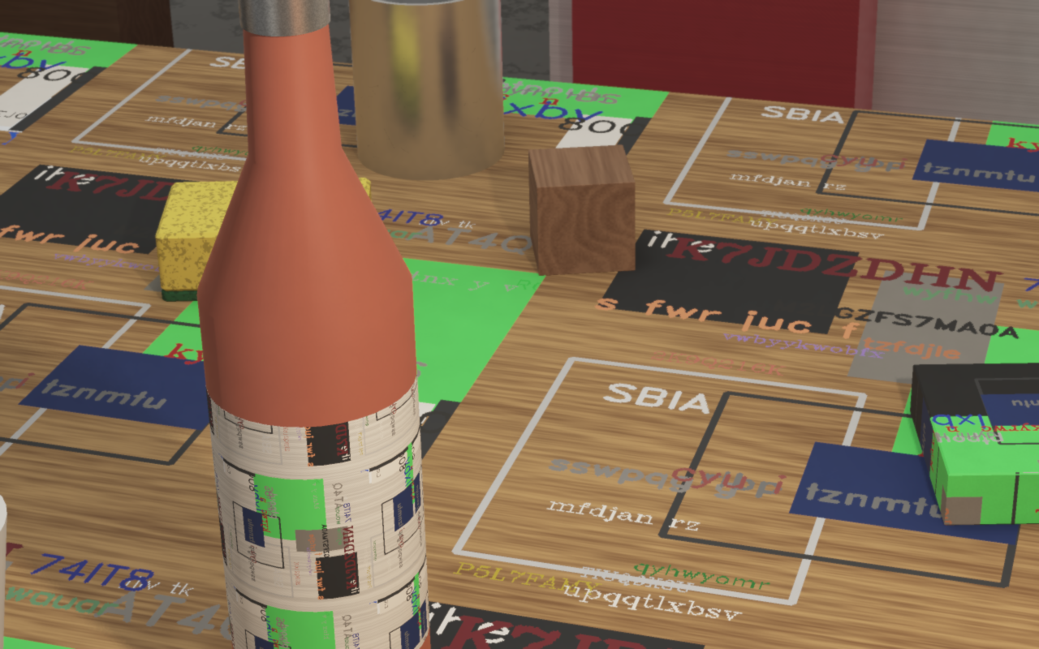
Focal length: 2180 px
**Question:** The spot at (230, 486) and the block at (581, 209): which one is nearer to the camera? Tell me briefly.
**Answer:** The spot at (230, 486) sits closer.

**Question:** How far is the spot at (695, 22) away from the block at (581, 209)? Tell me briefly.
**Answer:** roughly 1.2 m

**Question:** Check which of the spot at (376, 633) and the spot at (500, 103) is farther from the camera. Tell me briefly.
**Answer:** The spot at (500, 103), by depth.

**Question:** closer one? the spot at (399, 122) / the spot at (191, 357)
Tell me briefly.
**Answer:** That would be the spot at (191, 357).

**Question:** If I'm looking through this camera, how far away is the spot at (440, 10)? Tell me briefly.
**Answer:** 1.3 m from the camera.

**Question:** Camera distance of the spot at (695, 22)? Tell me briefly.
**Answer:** It's about 2.3 m away.

